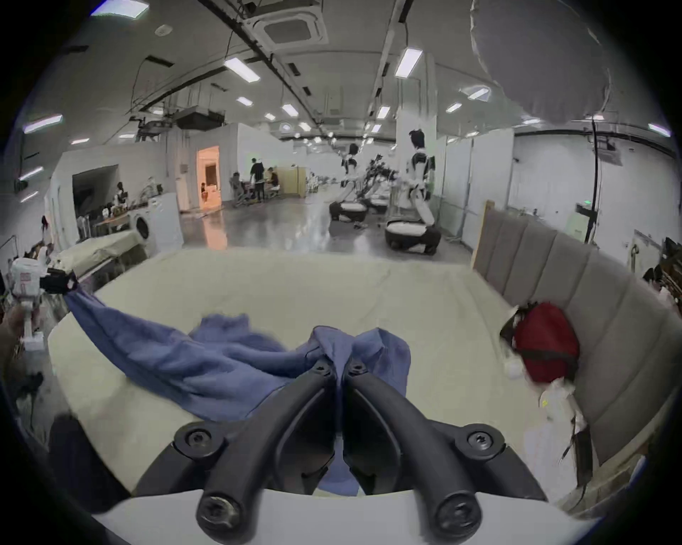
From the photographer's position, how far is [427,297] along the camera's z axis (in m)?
0.68

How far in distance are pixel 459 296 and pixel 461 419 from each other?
0.51 metres

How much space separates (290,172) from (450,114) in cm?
646.8

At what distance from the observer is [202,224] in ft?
13.20

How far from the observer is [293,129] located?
6382 mm

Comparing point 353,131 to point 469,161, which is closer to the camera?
point 469,161

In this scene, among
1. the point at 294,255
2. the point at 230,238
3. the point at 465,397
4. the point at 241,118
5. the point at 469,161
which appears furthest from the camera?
the point at 241,118

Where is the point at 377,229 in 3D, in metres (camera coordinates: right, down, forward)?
(0.627, -0.745, 3.392)

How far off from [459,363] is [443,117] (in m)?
8.42

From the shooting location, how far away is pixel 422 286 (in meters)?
0.76

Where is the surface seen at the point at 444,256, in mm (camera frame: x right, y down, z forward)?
(1331, -216, 2363)

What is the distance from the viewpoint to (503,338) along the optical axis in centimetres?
46.3

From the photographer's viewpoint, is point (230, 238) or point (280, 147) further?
point (280, 147)

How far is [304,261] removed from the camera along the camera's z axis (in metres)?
0.95

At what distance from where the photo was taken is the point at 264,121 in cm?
602.6

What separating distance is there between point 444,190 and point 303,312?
3922 mm

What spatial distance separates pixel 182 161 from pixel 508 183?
8870 millimetres

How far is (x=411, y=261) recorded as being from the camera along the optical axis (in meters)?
1.00

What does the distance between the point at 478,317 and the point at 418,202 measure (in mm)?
2017

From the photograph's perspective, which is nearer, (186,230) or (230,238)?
(230,238)

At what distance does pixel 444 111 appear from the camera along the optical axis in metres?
5.13

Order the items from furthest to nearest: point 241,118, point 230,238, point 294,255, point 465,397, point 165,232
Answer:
1. point 241,118
2. point 230,238
3. point 165,232
4. point 294,255
5. point 465,397

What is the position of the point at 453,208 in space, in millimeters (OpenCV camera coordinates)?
(1984, -1141, 3080)
